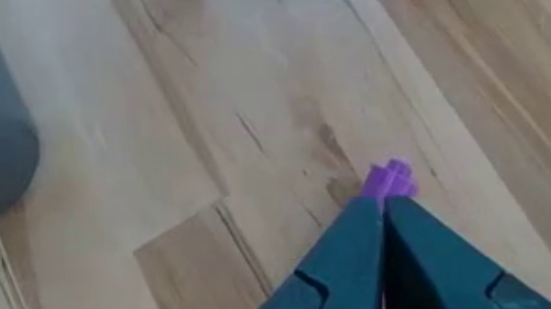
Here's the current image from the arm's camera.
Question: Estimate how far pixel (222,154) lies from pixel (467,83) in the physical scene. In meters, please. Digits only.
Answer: 0.099

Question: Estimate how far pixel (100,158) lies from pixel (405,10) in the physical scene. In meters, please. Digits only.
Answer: 0.136

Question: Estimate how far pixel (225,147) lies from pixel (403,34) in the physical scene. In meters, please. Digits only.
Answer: 0.083

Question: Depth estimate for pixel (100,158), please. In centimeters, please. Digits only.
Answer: 25.0

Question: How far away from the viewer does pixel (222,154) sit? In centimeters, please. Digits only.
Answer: 24.1

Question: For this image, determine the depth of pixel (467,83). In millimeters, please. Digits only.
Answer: 228

